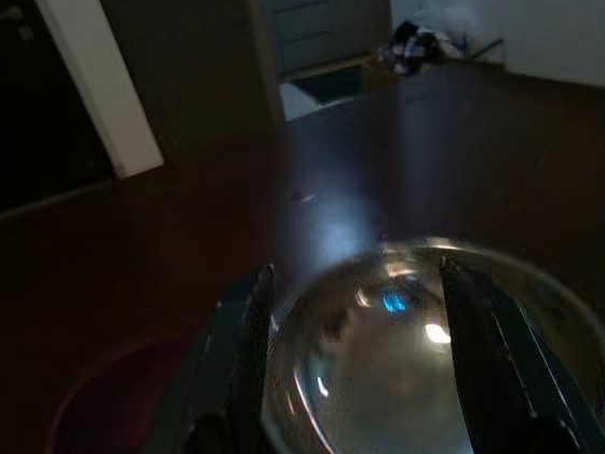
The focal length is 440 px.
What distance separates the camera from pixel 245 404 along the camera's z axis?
7.6 cm

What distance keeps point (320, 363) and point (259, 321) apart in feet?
0.512

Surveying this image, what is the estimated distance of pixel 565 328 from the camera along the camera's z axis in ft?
0.766

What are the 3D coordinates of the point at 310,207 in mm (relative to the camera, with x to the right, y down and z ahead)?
(8, -20, 446)

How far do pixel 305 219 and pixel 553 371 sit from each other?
36.1cm

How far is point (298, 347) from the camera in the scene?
0.240 metres

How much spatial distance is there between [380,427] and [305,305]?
7.8 cm

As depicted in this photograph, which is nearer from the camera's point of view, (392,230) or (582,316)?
(582,316)

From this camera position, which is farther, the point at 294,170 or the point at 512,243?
the point at 294,170

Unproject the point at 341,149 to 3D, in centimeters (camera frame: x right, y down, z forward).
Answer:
(5.0, -9.7, 54.7)

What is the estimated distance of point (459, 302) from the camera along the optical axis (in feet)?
0.308

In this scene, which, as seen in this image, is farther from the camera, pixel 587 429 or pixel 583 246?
pixel 583 246

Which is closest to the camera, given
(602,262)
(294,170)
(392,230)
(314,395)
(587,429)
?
(587,429)

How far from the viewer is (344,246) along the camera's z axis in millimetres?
380

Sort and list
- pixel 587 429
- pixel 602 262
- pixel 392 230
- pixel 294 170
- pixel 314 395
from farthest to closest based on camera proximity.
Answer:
pixel 294 170 → pixel 392 230 → pixel 602 262 → pixel 314 395 → pixel 587 429

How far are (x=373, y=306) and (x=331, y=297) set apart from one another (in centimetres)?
2.6

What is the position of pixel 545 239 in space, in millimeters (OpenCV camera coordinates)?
(192, 10, 336)

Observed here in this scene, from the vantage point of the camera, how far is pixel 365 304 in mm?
261

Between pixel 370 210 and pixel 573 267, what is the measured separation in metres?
0.181

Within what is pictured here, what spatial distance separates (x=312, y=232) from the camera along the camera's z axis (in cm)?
40.6

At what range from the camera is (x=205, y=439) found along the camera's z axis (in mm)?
65

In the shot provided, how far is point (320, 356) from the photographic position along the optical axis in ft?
0.786

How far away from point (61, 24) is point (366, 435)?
139.4 cm
